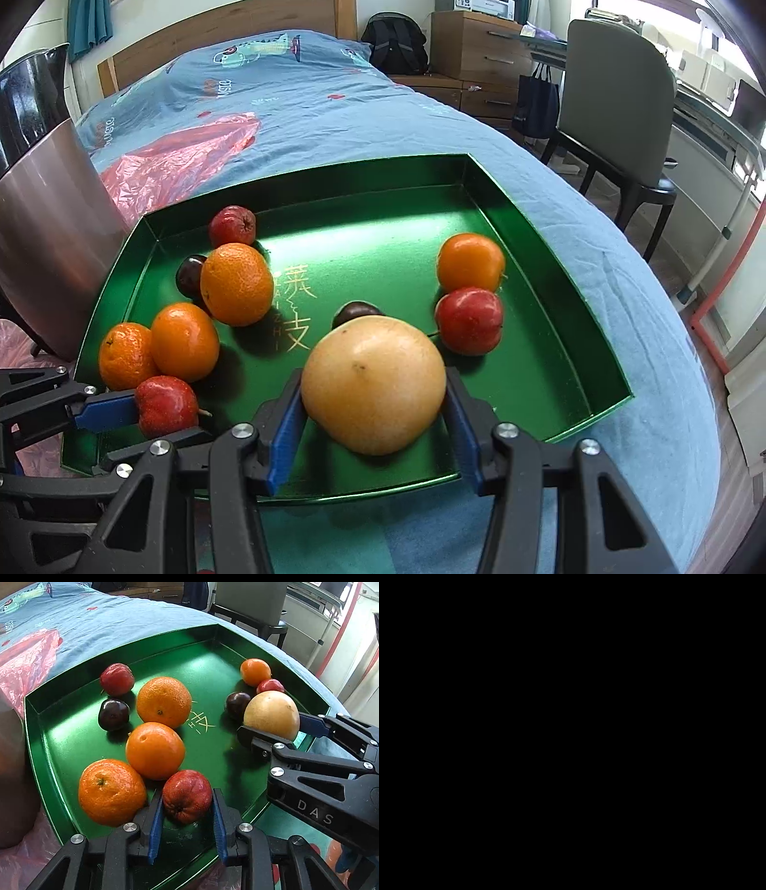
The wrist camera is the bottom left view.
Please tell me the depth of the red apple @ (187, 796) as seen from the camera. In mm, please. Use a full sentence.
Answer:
The estimated depth of the red apple @ (187, 796) from the camera is 97mm.
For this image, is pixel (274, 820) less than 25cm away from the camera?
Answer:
Yes.
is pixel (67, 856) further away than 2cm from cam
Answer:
Yes.
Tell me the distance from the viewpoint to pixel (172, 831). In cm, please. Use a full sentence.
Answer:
Pixel (172, 831) has a depth from the camera of 11.2cm.
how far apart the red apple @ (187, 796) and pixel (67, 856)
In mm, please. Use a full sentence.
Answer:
distance from the red apple @ (187, 796) to pixel (67, 856) is roughly 71mm
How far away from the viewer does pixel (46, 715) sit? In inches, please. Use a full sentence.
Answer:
Pixel (46, 715) is at a depth of 6.0in.
